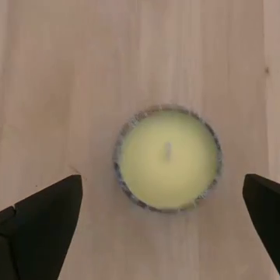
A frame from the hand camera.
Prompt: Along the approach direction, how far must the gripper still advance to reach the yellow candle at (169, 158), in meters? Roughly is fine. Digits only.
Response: 0.04

